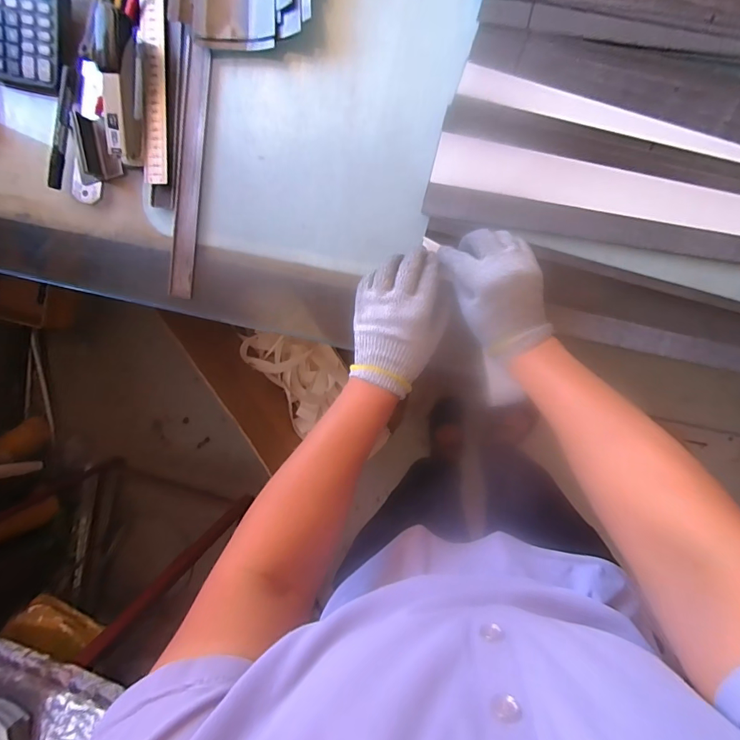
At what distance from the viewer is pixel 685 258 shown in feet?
1.413

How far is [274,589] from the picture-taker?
0.321 m

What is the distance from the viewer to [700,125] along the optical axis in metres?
0.402

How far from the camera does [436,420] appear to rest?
1319 mm

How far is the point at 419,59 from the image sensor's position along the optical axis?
0.456 metres

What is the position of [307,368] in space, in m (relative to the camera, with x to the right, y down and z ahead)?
(-0.157, -0.005, 1.056)

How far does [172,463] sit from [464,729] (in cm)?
150.7

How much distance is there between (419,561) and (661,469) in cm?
24.1

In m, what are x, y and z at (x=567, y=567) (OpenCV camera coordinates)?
(0.190, 0.190, 0.415)

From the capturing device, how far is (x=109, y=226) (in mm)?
530

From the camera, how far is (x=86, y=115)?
515 millimetres

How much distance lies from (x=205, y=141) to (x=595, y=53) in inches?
16.86

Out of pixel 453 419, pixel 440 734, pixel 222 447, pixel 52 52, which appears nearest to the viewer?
pixel 440 734

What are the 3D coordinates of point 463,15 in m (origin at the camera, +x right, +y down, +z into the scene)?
(0.099, -0.379, 0.442)

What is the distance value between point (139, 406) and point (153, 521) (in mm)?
494

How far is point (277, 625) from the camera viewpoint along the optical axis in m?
0.317

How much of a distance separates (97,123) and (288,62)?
251 millimetres

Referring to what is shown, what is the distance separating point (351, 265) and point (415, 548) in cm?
32.1

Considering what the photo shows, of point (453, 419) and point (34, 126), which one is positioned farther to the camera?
point (453, 419)

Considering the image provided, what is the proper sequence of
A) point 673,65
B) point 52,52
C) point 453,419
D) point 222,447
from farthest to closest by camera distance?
point 222,447, point 453,419, point 52,52, point 673,65

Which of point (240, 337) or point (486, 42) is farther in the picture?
point (240, 337)

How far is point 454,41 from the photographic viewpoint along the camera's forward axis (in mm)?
445

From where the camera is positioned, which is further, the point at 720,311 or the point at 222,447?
the point at 222,447
